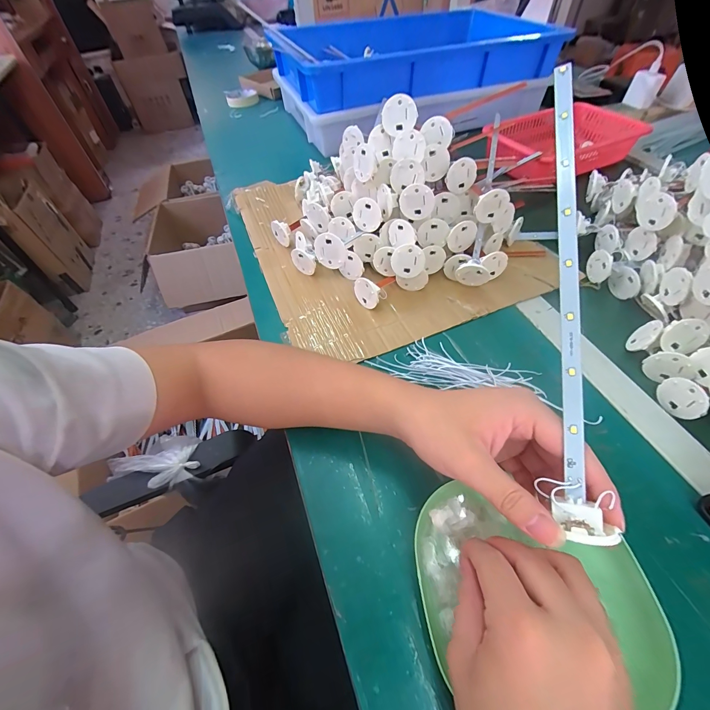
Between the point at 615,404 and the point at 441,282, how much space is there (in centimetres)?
22.7

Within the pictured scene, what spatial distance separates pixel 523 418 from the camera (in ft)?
0.658

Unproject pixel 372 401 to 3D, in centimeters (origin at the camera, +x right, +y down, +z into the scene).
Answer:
(1.3, 3.5, 24.8)

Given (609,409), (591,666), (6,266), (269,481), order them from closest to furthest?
(591,666) → (609,409) → (269,481) → (6,266)

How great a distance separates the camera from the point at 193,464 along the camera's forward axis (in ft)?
1.512

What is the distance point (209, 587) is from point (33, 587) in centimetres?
31.2

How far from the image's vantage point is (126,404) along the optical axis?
0.250m

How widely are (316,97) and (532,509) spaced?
741mm

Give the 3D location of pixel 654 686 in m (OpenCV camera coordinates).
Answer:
(0.169, 0.188, 0.188)

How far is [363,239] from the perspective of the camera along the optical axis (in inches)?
16.17

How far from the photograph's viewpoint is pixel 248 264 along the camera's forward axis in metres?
0.491

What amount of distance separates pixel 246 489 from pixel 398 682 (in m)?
0.339

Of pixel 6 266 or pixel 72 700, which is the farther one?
pixel 6 266

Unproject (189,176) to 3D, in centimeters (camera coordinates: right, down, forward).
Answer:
(-79.4, -85.7, 159.5)

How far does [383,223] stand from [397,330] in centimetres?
13.4

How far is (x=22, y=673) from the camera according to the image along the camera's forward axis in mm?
167

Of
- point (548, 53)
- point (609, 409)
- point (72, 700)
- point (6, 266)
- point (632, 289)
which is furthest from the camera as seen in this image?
point (6, 266)

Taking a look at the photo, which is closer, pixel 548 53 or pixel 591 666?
pixel 591 666

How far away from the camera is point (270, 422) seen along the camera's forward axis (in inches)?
12.09

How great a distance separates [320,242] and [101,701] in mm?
395

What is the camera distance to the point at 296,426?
0.305 metres

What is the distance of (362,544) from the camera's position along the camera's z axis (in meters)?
0.264

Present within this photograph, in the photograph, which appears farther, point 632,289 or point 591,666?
point 632,289
